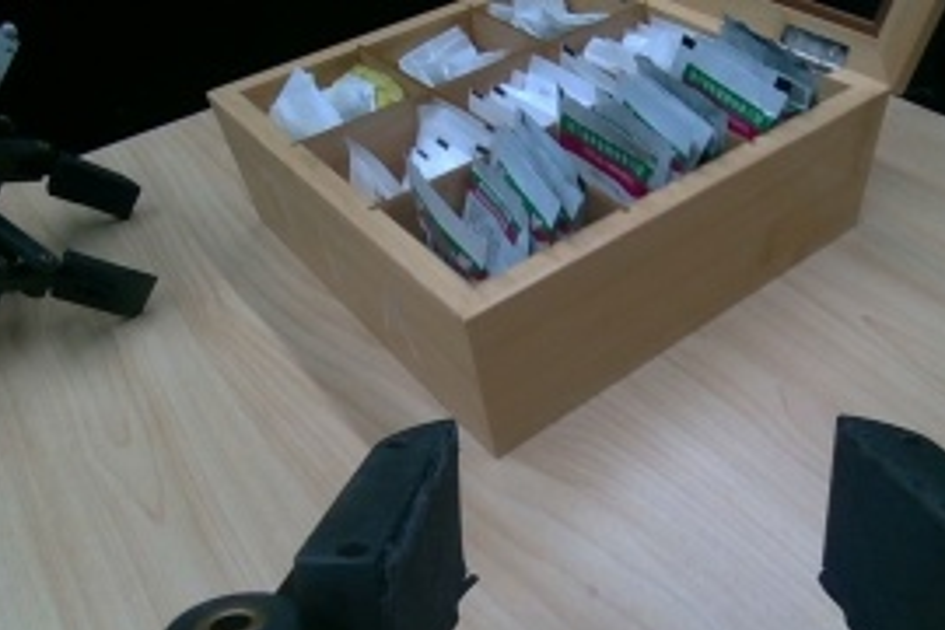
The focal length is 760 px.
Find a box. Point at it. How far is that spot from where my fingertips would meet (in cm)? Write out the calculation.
Where the fingertips would meet: pixel (643, 464), depth ≈ 11.2 cm
Box: pixel (516, 341), depth ≈ 27.1 cm
Ahead = object depth − fingertip depth = 27.1 − 11.2 = 15.9 cm
Right of the fingertips ≈ -3.3 cm
Down from the fingertips ≈ -3.4 cm
Straight-line distance = √(ahead² + right² + down²) = √(15.9² + (-3.3)² + (-3.4)²) = 16.6 cm
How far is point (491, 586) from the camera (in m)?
0.27
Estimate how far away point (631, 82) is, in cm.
33.3
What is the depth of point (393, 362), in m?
0.34
